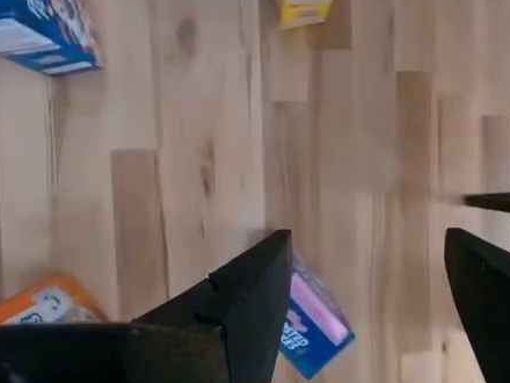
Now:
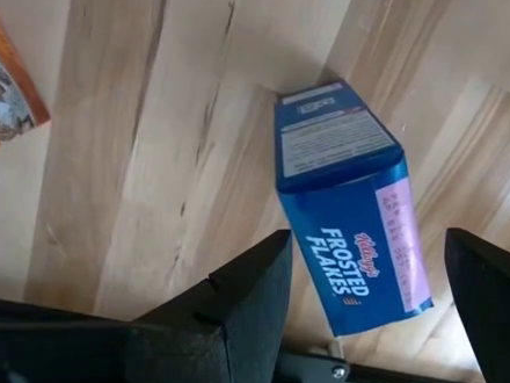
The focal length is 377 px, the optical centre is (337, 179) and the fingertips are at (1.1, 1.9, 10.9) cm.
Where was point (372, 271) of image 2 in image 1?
[302, 328]
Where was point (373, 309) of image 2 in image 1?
[315, 351]
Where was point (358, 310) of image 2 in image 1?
[308, 355]
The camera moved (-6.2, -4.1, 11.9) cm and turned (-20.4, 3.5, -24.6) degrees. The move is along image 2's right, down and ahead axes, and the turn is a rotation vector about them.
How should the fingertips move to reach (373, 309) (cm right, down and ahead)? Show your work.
Match in image 1: (315, 351)
Lens distortion: small
With the camera's turn undone = (315, 351) rotated by (20.4, -3.5, 24.6) degrees = (258, 184)
Parallax in y = 184 - 309 = -125 px
Pixels from centre = 184 - 179 = 5 px
Depth = (focal length × move down - pixels from centre × move ahead) / parallax = (377 × (-4.1) - 5 × 11.9) / (-125) = (-1545.7 - 59.5) / (-125) = -1605.2 / (-125) = 12.8 cm
Right of the camera = (x - centre x) × depth / focal length = (373 - 337) × 12.8 / 377 = 1.2 cm
Down from the camera = (y - centre y) × depth / focal length = (309 - 179) × 12.8 / 377 = 4.4 cm
Offset = (right, down, depth) - fingertips = (1.2, 4.4, 12.8) - (1.1, 1.9, 10.9) = (0.1, 2.5, 1.9) cm
Would closing now pinch that exact spot? no
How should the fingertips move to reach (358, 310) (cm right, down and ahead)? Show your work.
Match in image 1: (308, 355)
Lens distortion: small
With the camera's turn undone = (308, 355) rotated by (20.4, -3.5, 24.6) degrees = (250, 184)
Parallax in y = 184 - 310 = -126 px
Pixels from centre = 184 - 179 = 5 px
Depth = (focal length × move down - pixels from centre × move ahead) / parallax = (377 × (-4.1) - 5 × 11.9) / (-126) = (-1545.7 - 59.5) / (-126) = -1605.2 / (-126) = 12.7 cm
Right of the camera = (x - centre x) × depth / focal length = (358 - 337) × 12.7 / 377 = 0.7 cm
Down from the camera = (y - centre y) × depth / focal length = (310 - 179) × 12.7 / 377 = 4.4 cm
Offset = (right, down, depth) - fingertips = (0.7, 4.4, 12.7) - (1.1, 1.9, 10.9) = (-0.4, 2.5, 1.8) cm
Would closing now pinch that exact spot? no
